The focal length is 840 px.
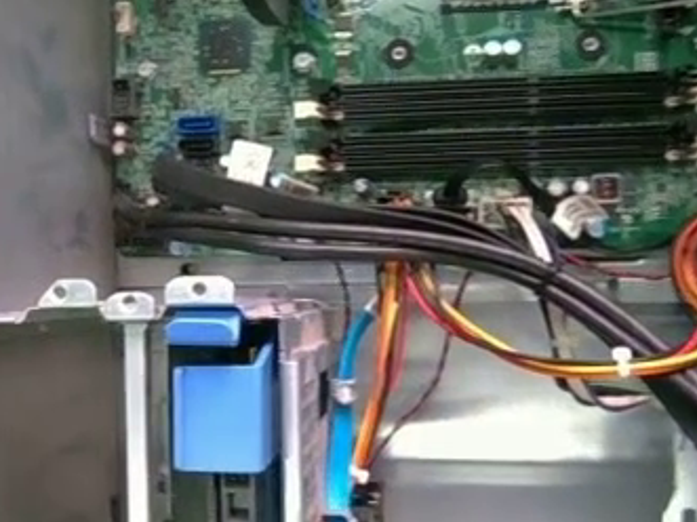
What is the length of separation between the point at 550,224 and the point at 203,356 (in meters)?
0.160

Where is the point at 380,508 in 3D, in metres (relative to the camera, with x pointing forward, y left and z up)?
(0.314, -0.012, -0.094)

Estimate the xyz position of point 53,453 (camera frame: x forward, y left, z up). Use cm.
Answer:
(29.4, 10.7, -7.0)

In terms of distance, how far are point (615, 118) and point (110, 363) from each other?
0.230 meters

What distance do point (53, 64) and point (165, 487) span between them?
0.560ft

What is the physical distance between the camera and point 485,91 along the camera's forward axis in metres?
0.333

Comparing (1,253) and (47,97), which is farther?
(47,97)

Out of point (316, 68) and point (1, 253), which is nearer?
point (1, 253)

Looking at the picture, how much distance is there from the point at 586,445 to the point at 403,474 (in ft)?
0.253

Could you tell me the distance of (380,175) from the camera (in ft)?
1.106

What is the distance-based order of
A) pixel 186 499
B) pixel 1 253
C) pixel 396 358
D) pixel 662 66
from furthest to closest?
1. pixel 662 66
2. pixel 396 358
3. pixel 1 253
4. pixel 186 499

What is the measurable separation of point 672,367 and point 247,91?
198mm

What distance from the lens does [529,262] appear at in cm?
27.2

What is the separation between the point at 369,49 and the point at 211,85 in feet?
0.219

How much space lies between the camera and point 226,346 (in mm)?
208

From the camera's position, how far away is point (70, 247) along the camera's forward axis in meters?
0.312

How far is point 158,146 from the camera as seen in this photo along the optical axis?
349mm

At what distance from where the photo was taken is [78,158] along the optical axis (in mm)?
321

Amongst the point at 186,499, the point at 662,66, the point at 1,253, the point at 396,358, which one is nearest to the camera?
the point at 186,499

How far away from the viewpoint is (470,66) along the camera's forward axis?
33.8cm

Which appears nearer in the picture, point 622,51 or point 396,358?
point 396,358

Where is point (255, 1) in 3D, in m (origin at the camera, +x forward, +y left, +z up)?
(0.292, 0.032, 0.090)

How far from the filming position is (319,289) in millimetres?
348
